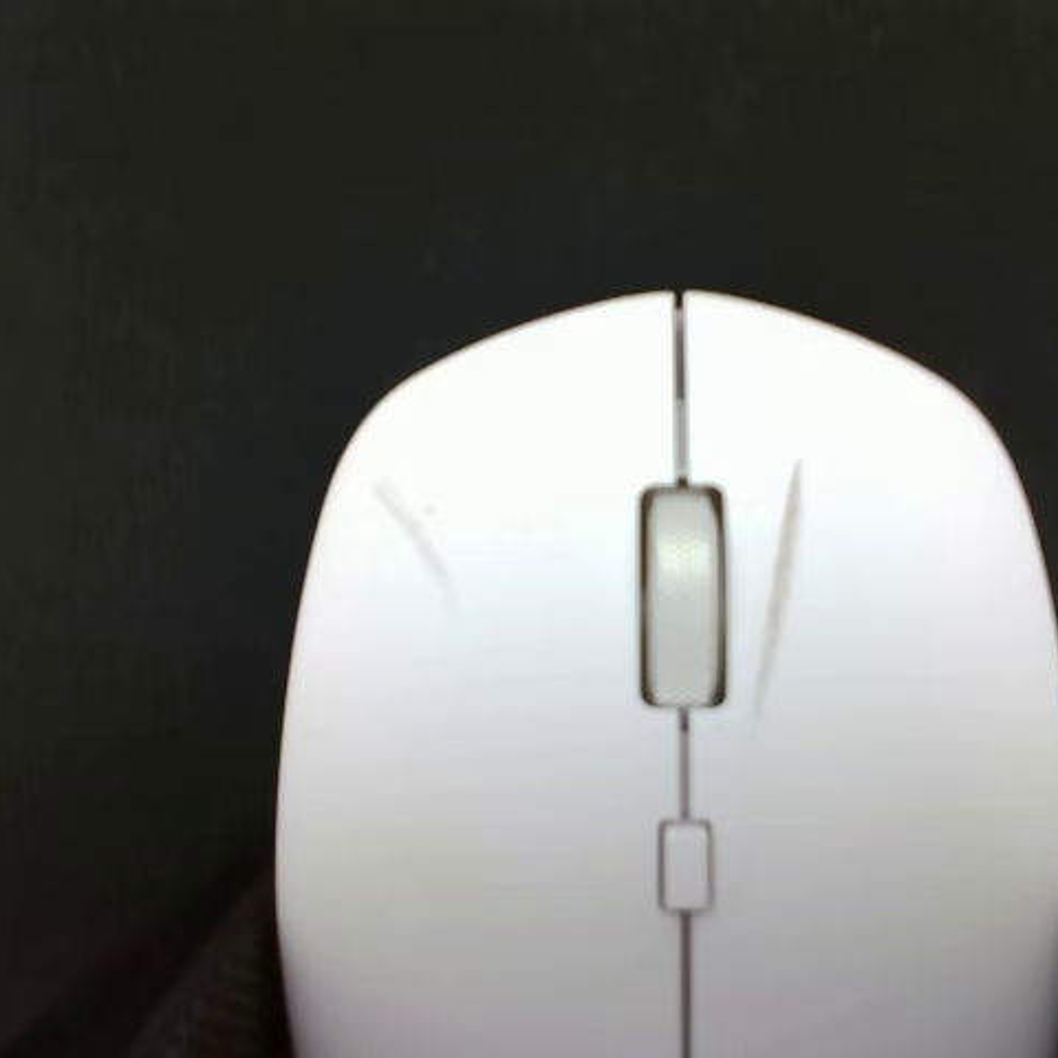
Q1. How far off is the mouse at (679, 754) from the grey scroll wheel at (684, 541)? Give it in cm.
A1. approx. 1.6 cm

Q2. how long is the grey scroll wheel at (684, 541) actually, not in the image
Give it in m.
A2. approx. 0.016 m

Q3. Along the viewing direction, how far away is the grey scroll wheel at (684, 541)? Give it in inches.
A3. approx. 3.9 in

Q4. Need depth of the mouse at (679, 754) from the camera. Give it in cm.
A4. approx. 9.8 cm

